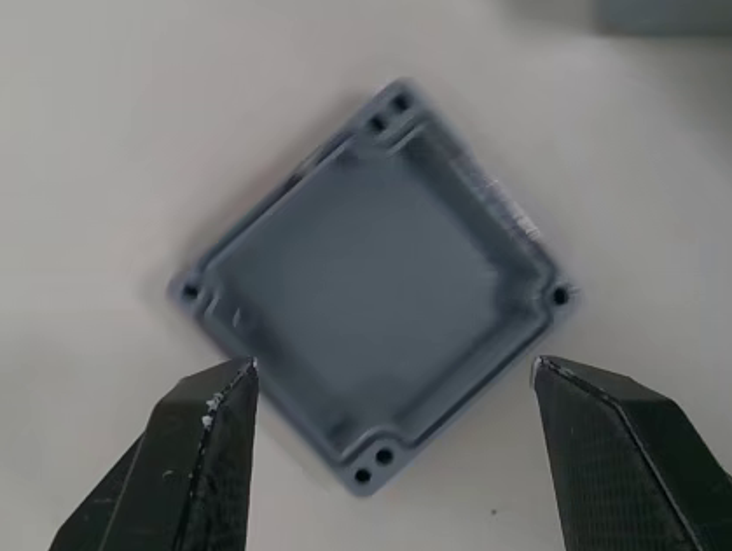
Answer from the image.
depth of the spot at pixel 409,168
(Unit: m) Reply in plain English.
Relative to the camera, the spot at pixel 409,168 sits at a depth of 0.178 meters.
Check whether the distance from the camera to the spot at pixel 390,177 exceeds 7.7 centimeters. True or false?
True
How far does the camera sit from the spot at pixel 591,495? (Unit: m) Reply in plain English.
The distance from the camera to the spot at pixel 591,495 is 0.080 meters.
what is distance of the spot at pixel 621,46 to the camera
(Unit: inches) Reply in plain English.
The spot at pixel 621,46 is at a depth of 7.4 inches.
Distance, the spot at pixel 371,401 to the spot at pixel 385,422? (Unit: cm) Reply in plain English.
The real-world distance between the spot at pixel 371,401 and the spot at pixel 385,422 is approximately 0.7 centimeters.
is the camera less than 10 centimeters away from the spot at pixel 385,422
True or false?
False
